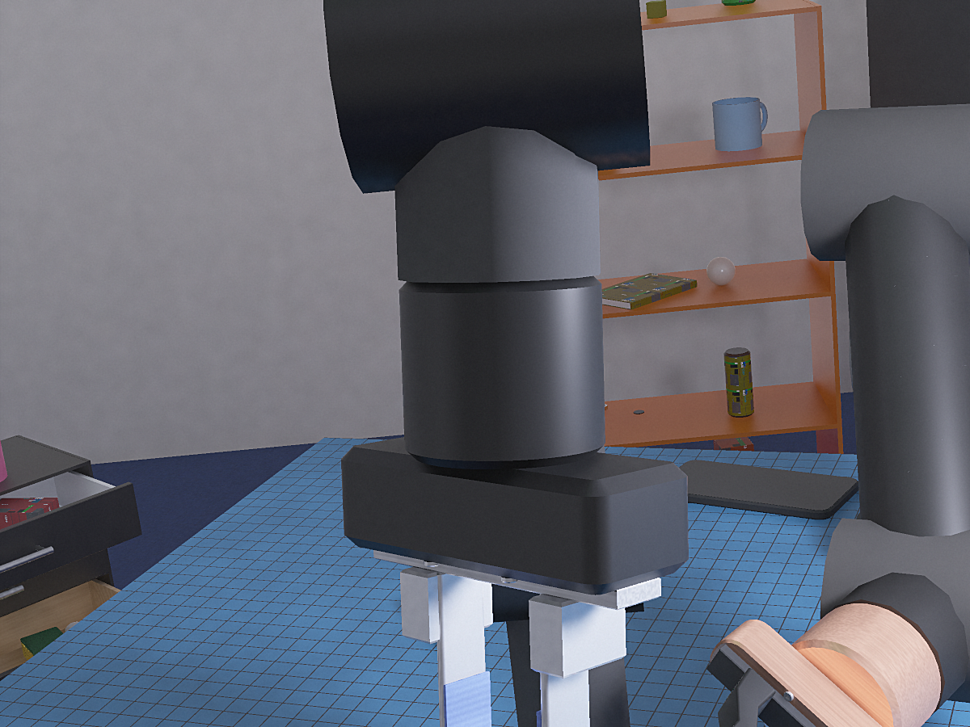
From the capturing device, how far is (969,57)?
3.11m

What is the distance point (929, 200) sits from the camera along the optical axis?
961 millimetres

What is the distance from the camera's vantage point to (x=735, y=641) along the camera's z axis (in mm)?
795

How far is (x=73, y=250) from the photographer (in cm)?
410.8

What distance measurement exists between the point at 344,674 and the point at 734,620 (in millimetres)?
275

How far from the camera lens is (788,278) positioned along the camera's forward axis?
10.487 feet

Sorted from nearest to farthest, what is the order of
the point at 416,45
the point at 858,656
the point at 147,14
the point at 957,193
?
1. the point at 416,45
2. the point at 858,656
3. the point at 957,193
4. the point at 147,14

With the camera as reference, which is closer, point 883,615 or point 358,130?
point 358,130

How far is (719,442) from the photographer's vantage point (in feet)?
10.92

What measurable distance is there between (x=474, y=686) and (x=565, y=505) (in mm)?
100

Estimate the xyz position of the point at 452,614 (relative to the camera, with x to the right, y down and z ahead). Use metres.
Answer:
(-0.010, 0.081, 0.517)

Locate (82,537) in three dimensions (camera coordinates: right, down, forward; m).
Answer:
(-0.636, 0.276, 2.550)

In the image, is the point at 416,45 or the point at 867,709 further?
the point at 867,709

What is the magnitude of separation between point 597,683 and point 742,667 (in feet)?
0.31

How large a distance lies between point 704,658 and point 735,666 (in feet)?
0.97

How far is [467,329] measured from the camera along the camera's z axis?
46.7 cm

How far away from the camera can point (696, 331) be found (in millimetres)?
4126
